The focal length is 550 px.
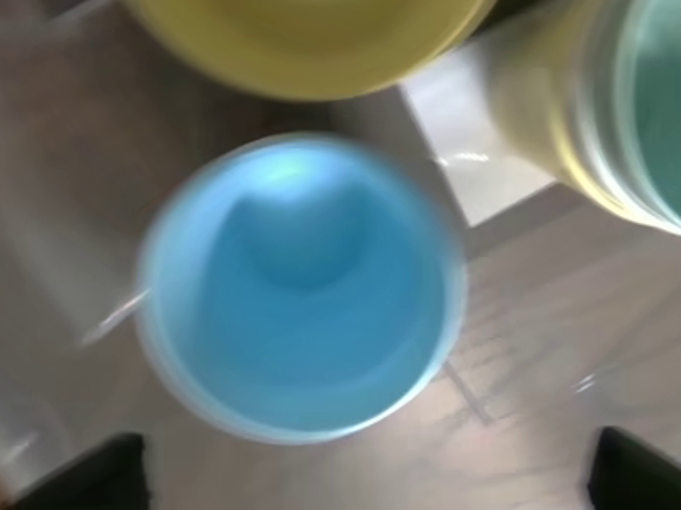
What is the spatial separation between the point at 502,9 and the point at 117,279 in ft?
0.66

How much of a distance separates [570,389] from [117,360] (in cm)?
22.1

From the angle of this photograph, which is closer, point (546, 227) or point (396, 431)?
point (546, 227)

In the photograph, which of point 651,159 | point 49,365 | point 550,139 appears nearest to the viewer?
point 550,139

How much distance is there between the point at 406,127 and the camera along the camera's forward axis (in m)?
0.23

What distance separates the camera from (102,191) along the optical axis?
23.5 centimetres

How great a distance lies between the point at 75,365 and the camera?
0.833ft

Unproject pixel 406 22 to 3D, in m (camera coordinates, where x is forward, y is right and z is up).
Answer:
(0.185, 0.022, 0.078)

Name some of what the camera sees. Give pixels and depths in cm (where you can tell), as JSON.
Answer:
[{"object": "yellow bowl", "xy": [311, 19], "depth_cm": 19.8}, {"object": "light blue cup", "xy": [299, 289]}]

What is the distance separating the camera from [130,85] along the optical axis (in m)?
0.23

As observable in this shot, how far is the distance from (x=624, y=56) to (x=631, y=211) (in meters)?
0.04

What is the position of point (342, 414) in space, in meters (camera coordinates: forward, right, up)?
(0.148, 0.001, -0.043)

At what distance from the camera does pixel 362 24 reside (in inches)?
7.71

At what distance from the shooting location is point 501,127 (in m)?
0.23

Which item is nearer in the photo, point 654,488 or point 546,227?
point 654,488

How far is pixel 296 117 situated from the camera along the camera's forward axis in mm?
231

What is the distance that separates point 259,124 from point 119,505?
17.4 centimetres

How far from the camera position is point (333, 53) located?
19.0cm
